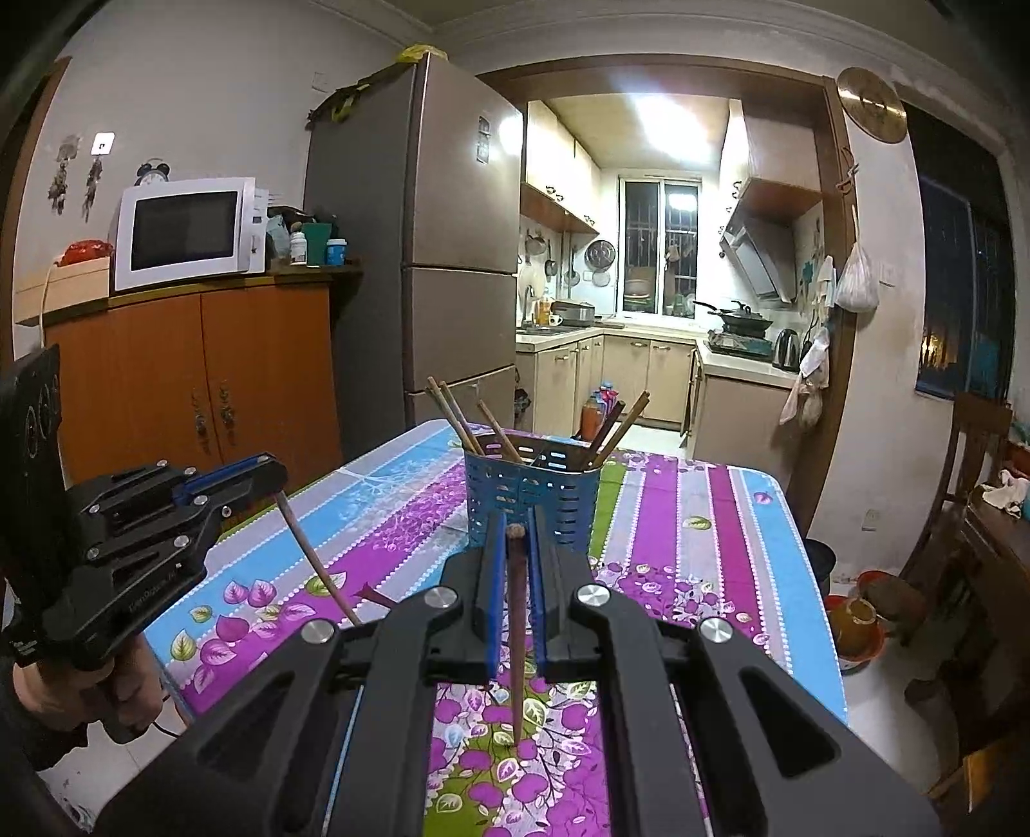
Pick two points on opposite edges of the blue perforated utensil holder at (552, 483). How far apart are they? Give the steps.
True size: about 13.8 cm
Opposite edges: (467, 487), (597, 496)
Size in the image = sqrt((597 - 467)^2 + (496 - 487)^2) = 130 px
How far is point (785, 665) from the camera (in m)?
0.265
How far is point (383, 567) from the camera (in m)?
0.426
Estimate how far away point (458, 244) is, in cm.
107.2
